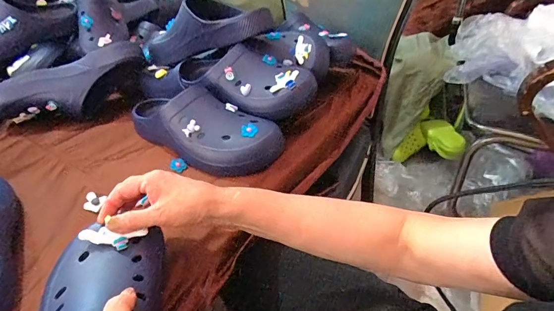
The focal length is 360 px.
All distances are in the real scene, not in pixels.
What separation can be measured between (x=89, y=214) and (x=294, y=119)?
351mm

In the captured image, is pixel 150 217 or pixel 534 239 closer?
pixel 534 239

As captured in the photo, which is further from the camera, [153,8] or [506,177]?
[506,177]

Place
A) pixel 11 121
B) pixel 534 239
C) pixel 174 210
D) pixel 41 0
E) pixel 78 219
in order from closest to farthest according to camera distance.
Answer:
pixel 534 239, pixel 174 210, pixel 78 219, pixel 11 121, pixel 41 0

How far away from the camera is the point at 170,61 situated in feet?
2.459

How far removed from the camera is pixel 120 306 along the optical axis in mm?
298

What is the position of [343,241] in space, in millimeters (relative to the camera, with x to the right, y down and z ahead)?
(71, 93, 388)

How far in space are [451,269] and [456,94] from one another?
1.369 metres

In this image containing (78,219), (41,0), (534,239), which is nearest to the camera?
(534,239)

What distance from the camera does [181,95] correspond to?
589 mm

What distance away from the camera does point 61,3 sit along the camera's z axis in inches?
36.81

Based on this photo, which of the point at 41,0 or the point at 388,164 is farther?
the point at 388,164

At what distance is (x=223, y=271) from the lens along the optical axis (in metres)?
0.448

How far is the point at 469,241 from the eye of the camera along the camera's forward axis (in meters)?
0.315

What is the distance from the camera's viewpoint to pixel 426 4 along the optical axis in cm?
188.6

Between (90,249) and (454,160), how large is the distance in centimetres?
132.5

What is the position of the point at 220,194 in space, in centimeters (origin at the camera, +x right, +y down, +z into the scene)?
(-6.0, 4.2, 38.5)

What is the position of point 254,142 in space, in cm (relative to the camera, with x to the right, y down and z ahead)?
(-3.3, -2.0, 54.4)

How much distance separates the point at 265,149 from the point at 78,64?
434mm

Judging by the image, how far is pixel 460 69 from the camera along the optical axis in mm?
1188

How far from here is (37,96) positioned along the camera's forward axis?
0.693m

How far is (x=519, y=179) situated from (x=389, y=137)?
0.500m

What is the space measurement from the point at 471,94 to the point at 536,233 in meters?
0.897
